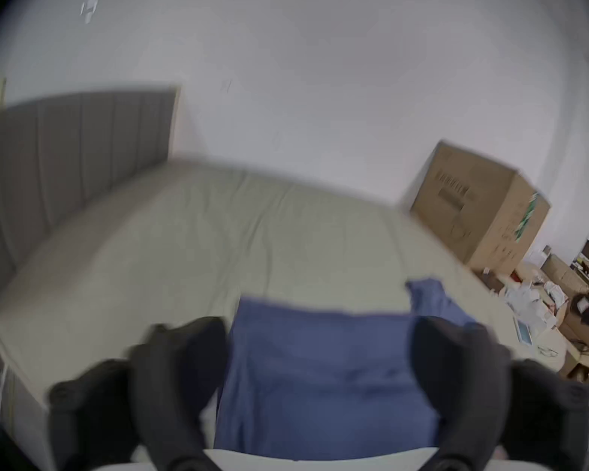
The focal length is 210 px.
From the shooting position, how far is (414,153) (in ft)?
3.514

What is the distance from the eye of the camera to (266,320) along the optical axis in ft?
1.183

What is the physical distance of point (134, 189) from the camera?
595mm

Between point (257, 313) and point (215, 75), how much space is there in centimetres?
111.5

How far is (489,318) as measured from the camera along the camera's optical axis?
484mm

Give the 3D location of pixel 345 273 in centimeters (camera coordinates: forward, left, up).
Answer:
(53.0, -13.0, -9.9)

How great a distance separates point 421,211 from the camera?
1.141 meters

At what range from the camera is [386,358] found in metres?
0.332

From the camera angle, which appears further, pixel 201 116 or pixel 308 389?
pixel 201 116

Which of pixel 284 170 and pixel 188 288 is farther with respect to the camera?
pixel 284 170

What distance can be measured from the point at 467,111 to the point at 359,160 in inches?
32.35

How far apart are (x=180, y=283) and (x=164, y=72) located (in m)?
1.164

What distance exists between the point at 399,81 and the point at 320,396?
1312mm

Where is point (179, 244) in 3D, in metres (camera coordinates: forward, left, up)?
(0.463, 0.274, -0.023)

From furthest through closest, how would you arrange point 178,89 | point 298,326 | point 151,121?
point 178,89 > point 151,121 > point 298,326

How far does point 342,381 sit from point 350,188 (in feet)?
3.545

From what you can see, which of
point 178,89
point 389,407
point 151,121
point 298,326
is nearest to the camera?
point 389,407

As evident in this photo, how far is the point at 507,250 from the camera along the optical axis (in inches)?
27.67

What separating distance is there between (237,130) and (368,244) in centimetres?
86.8

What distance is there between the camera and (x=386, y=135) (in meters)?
1.021

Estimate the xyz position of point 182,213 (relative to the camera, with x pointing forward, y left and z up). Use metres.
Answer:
(0.560, 0.323, 0.058)

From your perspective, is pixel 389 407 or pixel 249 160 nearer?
pixel 389 407

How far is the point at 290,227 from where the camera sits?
0.650m
